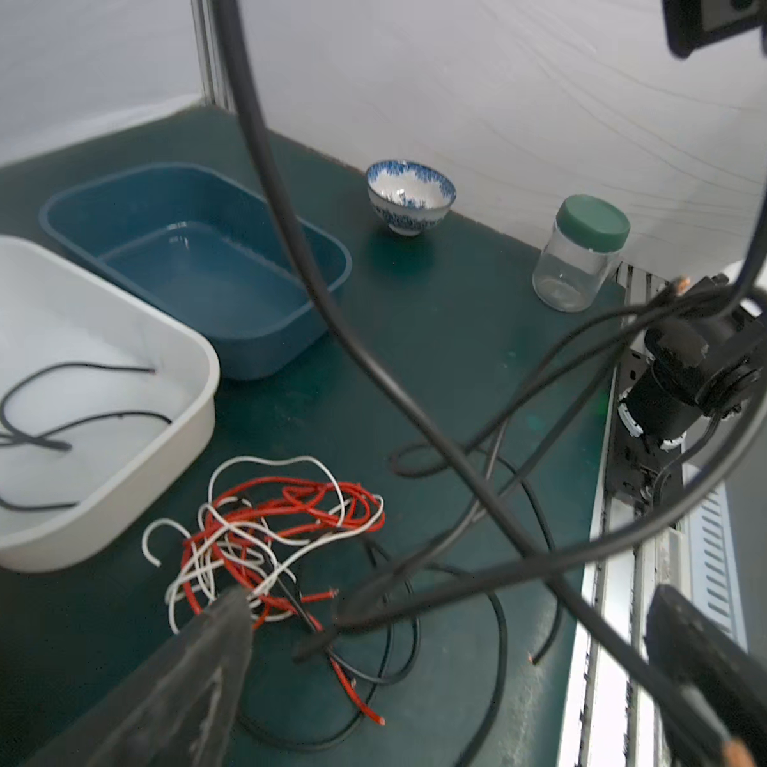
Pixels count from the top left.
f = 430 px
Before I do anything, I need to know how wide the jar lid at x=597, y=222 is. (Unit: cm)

around 8.0 cm

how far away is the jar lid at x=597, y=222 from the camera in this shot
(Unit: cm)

around 47.3 cm

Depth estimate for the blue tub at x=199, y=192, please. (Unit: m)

around 0.462 m

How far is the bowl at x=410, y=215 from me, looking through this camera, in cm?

around 52.6 cm

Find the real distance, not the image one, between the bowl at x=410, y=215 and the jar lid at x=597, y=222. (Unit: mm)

around 218 mm

